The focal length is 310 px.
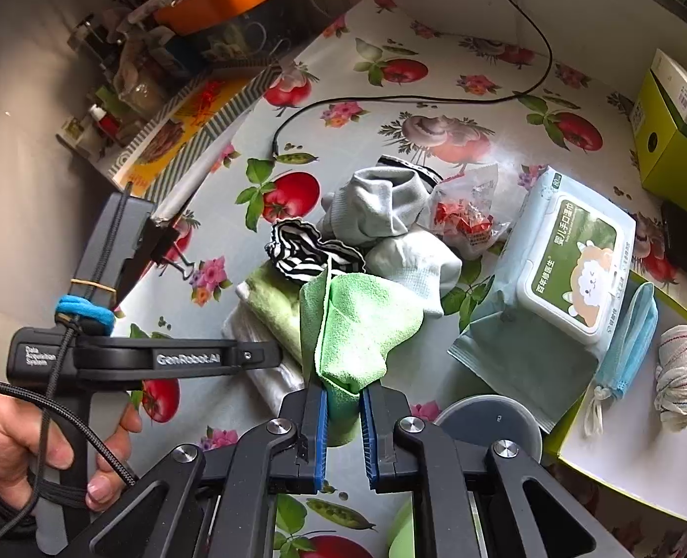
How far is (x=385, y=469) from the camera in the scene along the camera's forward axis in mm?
67

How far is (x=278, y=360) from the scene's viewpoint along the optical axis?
0.215 meters

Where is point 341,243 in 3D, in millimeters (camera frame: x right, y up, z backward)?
(-2, 28, -240)

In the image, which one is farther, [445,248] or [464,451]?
[445,248]

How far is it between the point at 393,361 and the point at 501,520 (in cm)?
17.6

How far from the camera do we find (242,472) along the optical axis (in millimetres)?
59

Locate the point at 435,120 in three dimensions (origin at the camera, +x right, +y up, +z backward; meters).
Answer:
(0.104, 0.178, -0.300)

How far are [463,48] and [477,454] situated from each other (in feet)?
1.696

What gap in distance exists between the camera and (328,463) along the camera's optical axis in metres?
0.205

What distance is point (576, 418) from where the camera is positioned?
0.526 ft

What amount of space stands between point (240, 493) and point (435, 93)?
0.411m

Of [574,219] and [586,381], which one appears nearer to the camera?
[586,381]

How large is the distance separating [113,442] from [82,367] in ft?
0.184

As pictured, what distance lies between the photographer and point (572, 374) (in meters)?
0.141

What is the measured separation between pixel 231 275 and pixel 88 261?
0.599ft

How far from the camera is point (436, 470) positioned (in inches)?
2.38

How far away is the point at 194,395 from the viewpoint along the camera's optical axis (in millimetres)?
256

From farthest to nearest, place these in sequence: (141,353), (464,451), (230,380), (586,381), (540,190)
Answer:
1. (230,380)
2. (540,190)
3. (586,381)
4. (141,353)
5. (464,451)

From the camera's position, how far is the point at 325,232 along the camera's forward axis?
0.248 metres

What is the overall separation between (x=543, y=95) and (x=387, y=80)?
0.215 metres

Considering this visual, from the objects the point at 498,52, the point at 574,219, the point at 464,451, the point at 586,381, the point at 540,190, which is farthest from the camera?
the point at 498,52

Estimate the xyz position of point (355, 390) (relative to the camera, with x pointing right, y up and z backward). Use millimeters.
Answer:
(4, -38, -100)

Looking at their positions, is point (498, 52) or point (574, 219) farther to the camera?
point (498, 52)
